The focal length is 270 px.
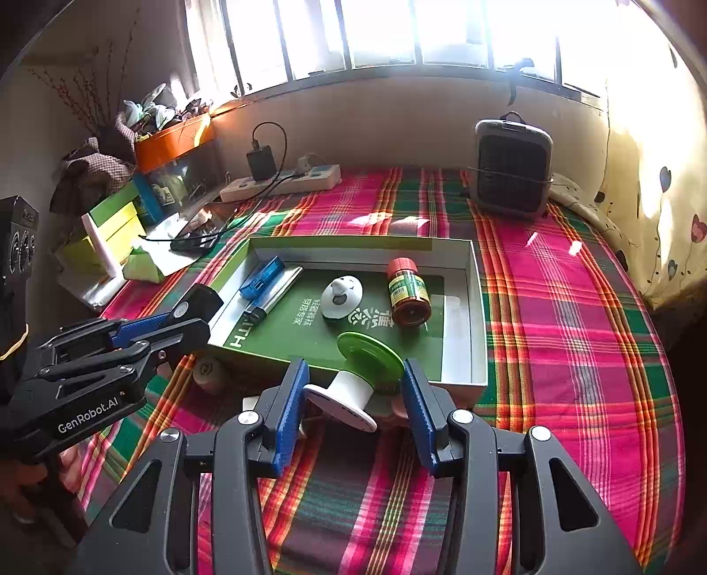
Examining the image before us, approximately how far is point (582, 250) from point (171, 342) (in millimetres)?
438

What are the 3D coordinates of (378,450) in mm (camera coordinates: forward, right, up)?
(153, 17, -98)

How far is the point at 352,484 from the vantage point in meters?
0.139

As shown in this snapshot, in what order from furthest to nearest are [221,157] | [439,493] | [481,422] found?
1. [221,157]
2. [439,493]
3. [481,422]

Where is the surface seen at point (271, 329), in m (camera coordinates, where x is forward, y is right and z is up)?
(0.237, -0.072, -0.029)

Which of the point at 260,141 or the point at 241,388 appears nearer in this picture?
the point at 241,388

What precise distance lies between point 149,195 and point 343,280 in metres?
0.626

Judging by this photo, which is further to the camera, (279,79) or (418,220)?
(279,79)

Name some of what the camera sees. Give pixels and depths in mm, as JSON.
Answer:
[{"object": "white round gadget", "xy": [341, 297], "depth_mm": 225}, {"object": "blue card reader", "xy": [261, 277], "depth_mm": 264}, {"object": "shallow green box", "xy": [479, 336], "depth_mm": 175}, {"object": "red-capped bottle", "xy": [407, 292], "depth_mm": 203}]

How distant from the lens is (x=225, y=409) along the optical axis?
186 millimetres

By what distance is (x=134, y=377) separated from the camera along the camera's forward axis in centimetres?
8.1

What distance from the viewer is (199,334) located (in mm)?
145

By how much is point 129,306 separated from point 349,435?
0.370 metres

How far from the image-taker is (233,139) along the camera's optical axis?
57.4cm

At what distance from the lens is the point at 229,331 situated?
0.791 ft

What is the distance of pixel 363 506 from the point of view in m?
0.127

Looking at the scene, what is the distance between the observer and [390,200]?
1.309 ft
